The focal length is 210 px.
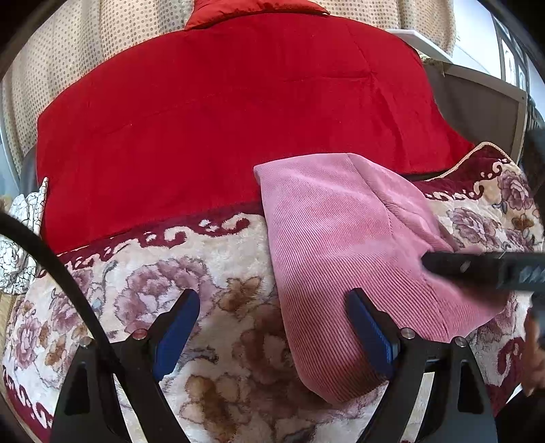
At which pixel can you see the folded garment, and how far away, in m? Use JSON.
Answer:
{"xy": [344, 245], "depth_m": 0.148}

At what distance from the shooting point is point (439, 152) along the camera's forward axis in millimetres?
408

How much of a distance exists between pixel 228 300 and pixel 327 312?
129mm

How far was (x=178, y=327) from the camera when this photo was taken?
0.261ft

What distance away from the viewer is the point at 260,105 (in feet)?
1.22

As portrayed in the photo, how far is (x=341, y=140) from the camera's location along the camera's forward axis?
38.4 cm

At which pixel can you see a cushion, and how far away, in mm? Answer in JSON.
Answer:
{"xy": [238, 109], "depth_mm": 369}

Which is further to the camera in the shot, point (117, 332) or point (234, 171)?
point (234, 171)

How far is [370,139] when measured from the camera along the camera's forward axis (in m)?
0.38

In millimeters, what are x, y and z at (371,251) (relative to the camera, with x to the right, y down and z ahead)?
(73, 12, 140)

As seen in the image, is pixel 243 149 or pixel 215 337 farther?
pixel 243 149

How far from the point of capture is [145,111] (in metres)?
0.34

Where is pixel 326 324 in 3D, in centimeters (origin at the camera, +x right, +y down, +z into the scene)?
(3.2, 5.3, 11.1)

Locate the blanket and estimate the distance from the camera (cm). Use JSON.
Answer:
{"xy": [191, 273], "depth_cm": 24.7}

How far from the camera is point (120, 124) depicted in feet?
1.12

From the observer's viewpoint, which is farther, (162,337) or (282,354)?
(282,354)

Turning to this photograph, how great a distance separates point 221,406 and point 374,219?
20.8cm

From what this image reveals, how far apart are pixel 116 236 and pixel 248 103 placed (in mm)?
380

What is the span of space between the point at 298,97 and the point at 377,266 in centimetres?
39.5

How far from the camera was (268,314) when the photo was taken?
19.4 cm
